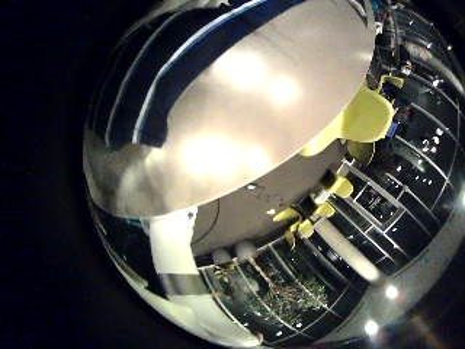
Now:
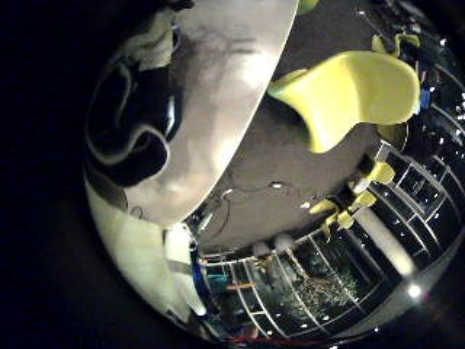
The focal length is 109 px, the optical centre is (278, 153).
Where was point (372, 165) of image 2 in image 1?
[334, 179]
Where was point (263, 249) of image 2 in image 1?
[224, 257]
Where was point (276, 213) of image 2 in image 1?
[243, 217]
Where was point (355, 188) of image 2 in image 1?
[316, 199]
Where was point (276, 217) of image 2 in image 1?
[242, 222]
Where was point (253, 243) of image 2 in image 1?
[213, 251]
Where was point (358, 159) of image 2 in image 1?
[322, 173]
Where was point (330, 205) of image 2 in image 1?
[293, 214]
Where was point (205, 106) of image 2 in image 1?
[343, 81]
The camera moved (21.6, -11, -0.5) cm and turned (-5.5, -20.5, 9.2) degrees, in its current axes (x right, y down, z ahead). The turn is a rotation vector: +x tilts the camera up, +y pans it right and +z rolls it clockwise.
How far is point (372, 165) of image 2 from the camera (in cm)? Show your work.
In image 1: (334, 179)
Lens distortion: too large to triangulate
Depth by eye ≈ 179.3 cm
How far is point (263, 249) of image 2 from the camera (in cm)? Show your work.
In image 1: (224, 257)
Lens distortion: too large to triangulate
Depth by eye ≈ 202.5 cm
